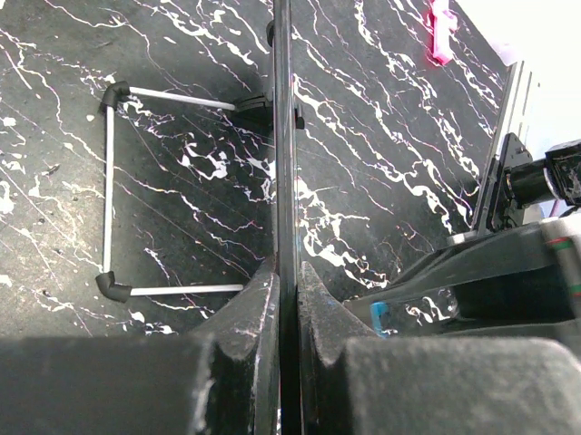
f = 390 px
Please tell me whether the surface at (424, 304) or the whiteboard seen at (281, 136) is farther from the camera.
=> Of the two, the surface at (424, 304) and the whiteboard seen at (281, 136), the farther is the surface at (424, 304).
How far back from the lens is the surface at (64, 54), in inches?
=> The camera is separated from the surface at (64, 54) by 11in.
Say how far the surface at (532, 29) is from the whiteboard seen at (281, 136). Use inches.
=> The surface at (532, 29) and the whiteboard seen at (281, 136) sit about 29in from each other.
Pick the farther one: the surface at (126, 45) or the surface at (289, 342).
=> Of the surface at (126, 45) and the surface at (289, 342), the one with the larger depth is the surface at (126, 45).
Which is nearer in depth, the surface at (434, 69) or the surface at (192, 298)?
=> Of the surface at (434, 69) and the surface at (192, 298), the lower depth value goes to the surface at (192, 298).
